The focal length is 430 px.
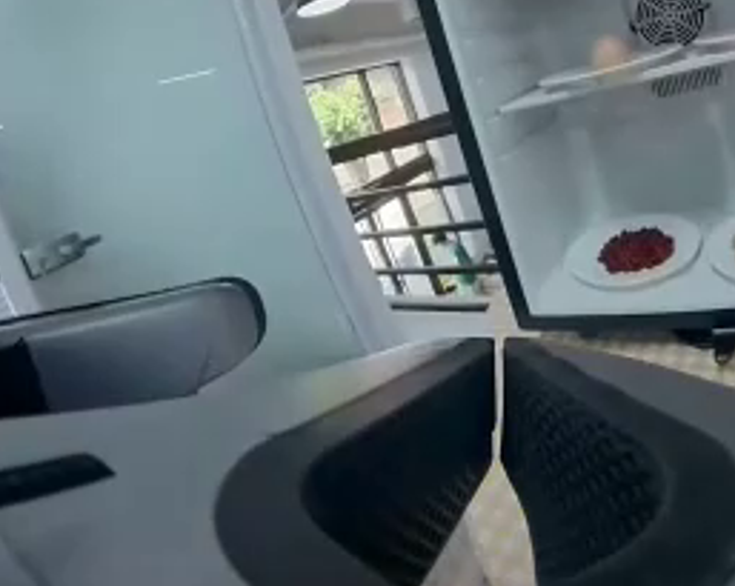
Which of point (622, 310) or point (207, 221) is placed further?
point (207, 221)

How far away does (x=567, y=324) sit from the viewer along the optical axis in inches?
17.22

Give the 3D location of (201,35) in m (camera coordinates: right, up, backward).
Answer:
(-0.616, 0.810, -1.318)

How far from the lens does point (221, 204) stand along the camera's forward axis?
1.460m

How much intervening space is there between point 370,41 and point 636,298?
446.7cm

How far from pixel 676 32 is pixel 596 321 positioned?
34.0cm

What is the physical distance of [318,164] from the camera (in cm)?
160.4

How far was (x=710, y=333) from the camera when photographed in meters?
0.343

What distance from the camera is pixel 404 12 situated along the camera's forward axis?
12.806ft

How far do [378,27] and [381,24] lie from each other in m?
0.056

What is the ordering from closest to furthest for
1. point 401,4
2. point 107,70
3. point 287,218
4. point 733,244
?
point 733,244 < point 107,70 < point 287,218 < point 401,4

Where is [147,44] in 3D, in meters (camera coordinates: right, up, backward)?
(-0.747, 0.710, -1.221)

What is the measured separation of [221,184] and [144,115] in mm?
327

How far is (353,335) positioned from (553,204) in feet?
4.680

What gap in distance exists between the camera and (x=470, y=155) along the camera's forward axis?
393 millimetres

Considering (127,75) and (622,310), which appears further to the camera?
(127,75)

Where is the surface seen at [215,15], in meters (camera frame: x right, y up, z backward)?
(-0.591, 0.904, -1.332)

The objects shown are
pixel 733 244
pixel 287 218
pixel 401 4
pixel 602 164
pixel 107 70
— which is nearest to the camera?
pixel 733 244

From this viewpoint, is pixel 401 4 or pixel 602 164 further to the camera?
pixel 401 4

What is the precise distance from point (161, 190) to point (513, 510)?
1317mm

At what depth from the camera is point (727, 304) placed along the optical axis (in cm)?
31.3

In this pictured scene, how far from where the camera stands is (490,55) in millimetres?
373

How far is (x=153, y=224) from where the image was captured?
4.360 ft
